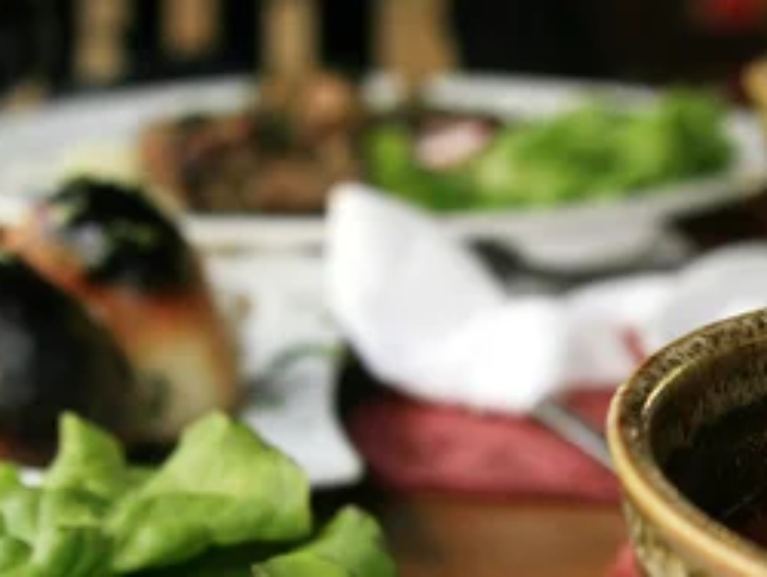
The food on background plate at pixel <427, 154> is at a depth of 0.952 m.
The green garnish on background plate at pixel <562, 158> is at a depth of 0.920 m.
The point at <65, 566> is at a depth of 0.586 m.
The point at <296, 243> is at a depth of 0.836 m.
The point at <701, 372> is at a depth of 0.516 m.
